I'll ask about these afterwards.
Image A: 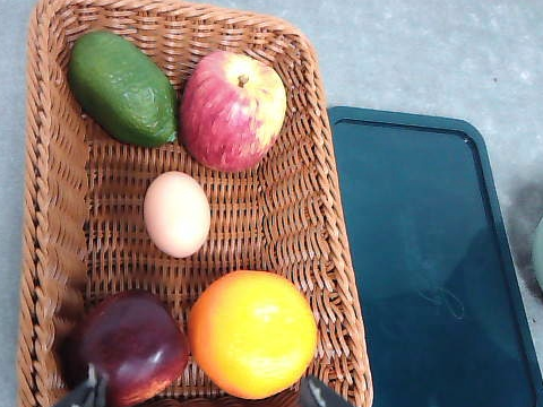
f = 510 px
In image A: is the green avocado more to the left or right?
Left.

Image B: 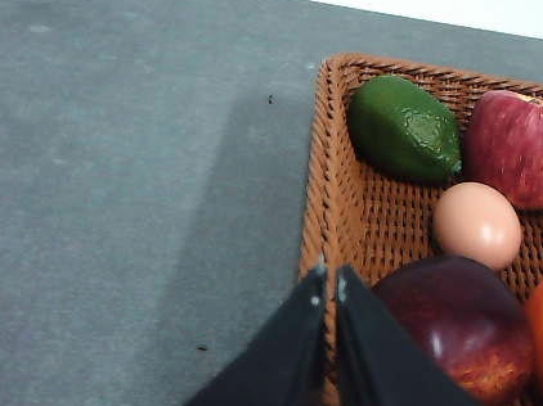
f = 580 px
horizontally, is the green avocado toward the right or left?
Right.

